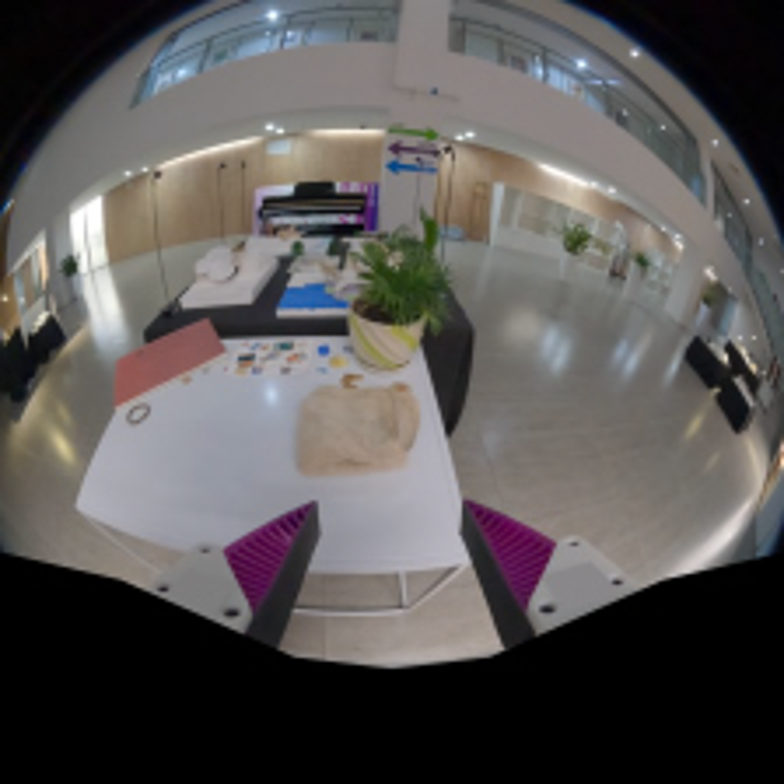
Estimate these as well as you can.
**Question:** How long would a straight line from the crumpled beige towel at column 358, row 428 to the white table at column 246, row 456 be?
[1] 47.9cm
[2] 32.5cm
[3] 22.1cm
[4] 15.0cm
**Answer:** 3

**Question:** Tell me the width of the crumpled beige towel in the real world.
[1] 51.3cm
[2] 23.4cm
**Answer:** 2

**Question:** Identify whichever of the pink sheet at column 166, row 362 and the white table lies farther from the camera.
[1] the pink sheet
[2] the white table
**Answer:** 1

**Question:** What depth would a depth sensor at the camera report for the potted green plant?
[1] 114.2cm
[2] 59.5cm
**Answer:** 2

